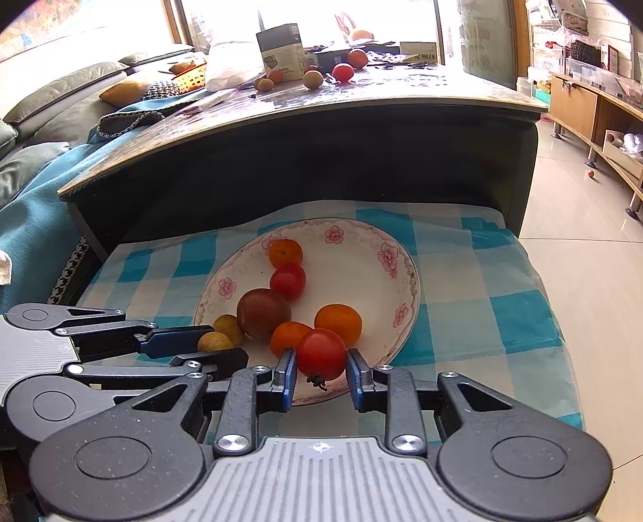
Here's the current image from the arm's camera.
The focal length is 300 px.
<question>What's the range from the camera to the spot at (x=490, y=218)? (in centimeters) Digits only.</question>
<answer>28.0</answer>
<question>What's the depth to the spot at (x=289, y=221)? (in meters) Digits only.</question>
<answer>0.321</answer>
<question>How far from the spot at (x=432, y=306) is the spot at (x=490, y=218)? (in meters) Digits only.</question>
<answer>0.136</answer>
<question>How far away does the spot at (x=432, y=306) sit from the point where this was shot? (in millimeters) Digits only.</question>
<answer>233</answer>
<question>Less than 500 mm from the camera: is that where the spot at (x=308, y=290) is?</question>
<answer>Yes</answer>
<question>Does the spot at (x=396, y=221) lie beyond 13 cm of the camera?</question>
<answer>Yes</answer>
